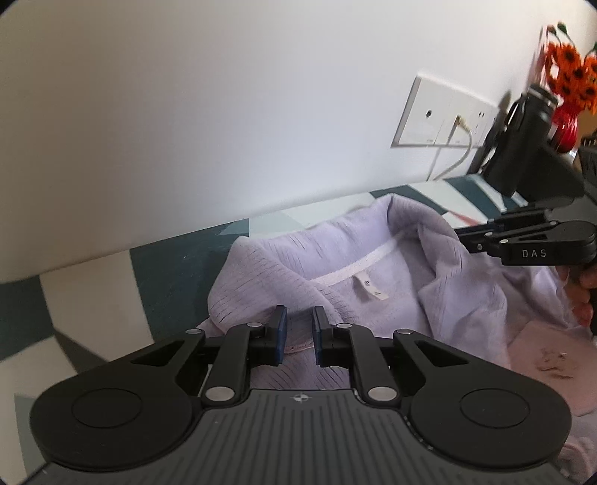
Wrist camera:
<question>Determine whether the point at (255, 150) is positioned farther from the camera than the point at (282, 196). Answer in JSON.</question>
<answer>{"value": false}</answer>
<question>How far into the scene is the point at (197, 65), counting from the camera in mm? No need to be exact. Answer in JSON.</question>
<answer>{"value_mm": 140}</answer>
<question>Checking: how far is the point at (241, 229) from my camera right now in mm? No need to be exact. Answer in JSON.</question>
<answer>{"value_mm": 244}</answer>
